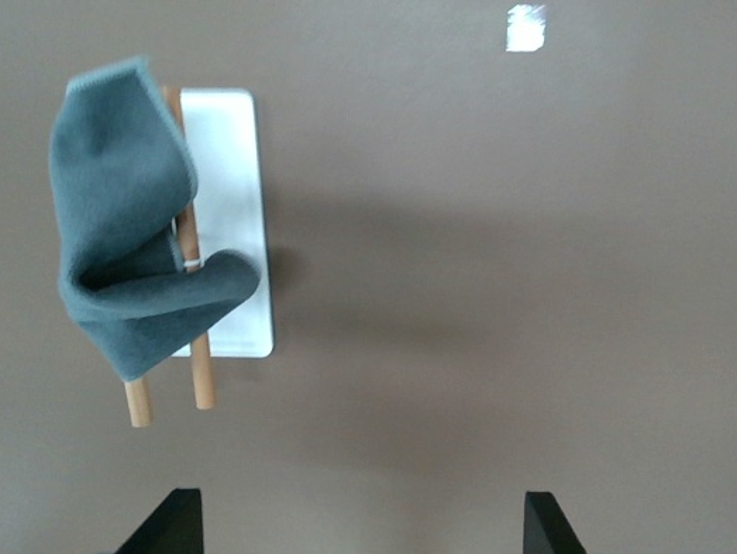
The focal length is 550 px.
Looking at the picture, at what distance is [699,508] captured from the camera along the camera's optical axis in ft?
1.80

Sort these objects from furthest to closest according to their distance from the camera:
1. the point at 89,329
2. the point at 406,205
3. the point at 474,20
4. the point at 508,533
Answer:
1. the point at 508,533
2. the point at 406,205
3. the point at 474,20
4. the point at 89,329

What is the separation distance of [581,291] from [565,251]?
4.1 centimetres

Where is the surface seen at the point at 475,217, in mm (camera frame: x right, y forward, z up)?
(95, 478, 52)

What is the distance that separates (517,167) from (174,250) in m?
0.28

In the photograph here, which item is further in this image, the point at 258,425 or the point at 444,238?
the point at 258,425

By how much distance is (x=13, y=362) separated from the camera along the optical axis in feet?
1.83

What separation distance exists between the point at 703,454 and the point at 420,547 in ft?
1.03

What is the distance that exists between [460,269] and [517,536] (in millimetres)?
313

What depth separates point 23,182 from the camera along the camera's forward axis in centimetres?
50.1

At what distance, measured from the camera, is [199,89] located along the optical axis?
0.47 meters

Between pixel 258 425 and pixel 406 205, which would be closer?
pixel 406 205

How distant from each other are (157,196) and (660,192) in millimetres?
399

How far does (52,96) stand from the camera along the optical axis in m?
0.48

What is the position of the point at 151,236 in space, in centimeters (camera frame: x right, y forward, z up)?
(-13.6, 35.2, 2.5)

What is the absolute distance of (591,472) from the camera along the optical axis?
21.53 inches

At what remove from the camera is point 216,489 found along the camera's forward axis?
0.59m

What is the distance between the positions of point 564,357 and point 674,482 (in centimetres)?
19.4

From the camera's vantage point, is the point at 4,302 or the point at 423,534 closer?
the point at 4,302

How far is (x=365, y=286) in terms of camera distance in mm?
505

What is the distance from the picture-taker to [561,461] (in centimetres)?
54.5

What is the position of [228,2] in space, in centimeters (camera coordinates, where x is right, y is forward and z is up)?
(-11.0, 44.3, 21.7)

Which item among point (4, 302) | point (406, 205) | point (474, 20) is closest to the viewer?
point (474, 20)
